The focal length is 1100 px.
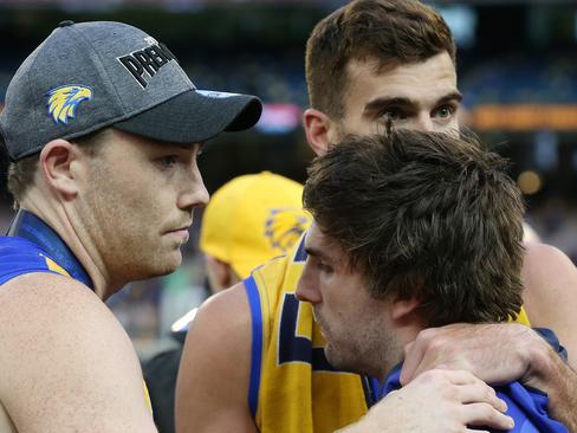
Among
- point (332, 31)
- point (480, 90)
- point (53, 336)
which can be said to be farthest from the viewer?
point (480, 90)

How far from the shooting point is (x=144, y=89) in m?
2.39

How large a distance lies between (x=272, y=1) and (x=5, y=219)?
367 inches

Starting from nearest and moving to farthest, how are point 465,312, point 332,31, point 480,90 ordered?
point 465,312
point 332,31
point 480,90

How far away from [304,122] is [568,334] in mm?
1026

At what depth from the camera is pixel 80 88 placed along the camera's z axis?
92.3 inches

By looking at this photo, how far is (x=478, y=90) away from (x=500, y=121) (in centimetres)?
182

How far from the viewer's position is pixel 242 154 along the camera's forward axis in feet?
104

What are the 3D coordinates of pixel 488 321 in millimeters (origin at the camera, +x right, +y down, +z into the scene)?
(431, 225, 2359)

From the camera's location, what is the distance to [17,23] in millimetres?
31727

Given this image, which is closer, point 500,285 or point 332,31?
point 500,285

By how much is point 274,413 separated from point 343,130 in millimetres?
856

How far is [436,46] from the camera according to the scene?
3.15 m

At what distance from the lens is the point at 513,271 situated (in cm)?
237

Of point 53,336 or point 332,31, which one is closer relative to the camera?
point 53,336

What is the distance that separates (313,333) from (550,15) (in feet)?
98.6

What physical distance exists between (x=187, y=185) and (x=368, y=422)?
70 centimetres

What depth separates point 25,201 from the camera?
2.44m

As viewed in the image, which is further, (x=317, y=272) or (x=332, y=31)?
(x=332, y=31)

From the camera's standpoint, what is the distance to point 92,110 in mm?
2325

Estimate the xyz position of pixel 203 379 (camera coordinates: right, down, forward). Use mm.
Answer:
(-224, 430, 2903)

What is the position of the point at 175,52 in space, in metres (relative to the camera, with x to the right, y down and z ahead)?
(-3.28, -4.76, 31.88)

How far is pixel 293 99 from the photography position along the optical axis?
29.3 metres
